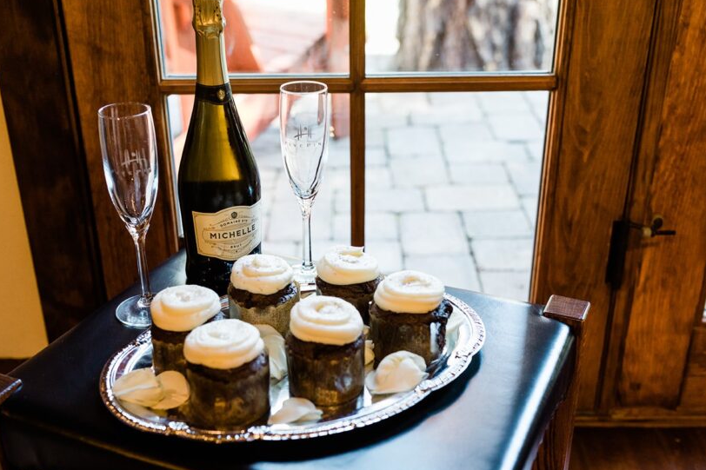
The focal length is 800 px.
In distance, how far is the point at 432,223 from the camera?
2022mm

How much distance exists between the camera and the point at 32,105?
1.25 meters

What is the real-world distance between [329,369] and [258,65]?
0.65 metres

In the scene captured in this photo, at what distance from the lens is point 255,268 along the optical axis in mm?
893

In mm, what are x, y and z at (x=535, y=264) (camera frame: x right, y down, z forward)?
(319, 52, 1407)

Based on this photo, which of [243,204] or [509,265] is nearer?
[243,204]

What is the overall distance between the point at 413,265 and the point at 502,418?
3.39ft

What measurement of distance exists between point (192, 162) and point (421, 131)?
89 cm

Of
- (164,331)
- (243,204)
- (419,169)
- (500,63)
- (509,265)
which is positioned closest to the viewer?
(164,331)

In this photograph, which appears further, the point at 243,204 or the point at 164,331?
the point at 243,204

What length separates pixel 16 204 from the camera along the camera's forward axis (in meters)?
1.36

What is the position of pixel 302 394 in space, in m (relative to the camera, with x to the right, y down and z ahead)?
(-0.05, 0.16, 0.81)

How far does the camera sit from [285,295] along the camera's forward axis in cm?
90

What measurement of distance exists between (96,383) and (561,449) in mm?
574

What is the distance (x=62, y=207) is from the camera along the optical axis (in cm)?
133

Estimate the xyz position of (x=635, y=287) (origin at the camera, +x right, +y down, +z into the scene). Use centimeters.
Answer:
(48, 9, 138)

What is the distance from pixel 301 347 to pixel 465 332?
0.74ft

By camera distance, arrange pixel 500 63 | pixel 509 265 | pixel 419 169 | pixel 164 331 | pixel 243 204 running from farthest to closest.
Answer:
pixel 419 169 > pixel 509 265 > pixel 500 63 > pixel 243 204 > pixel 164 331

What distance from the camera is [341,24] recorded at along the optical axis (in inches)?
48.7

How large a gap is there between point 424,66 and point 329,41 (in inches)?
6.1

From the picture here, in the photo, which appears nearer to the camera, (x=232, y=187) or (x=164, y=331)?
(x=164, y=331)

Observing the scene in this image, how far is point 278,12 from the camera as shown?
1.26 m

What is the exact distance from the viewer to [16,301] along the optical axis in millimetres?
1442
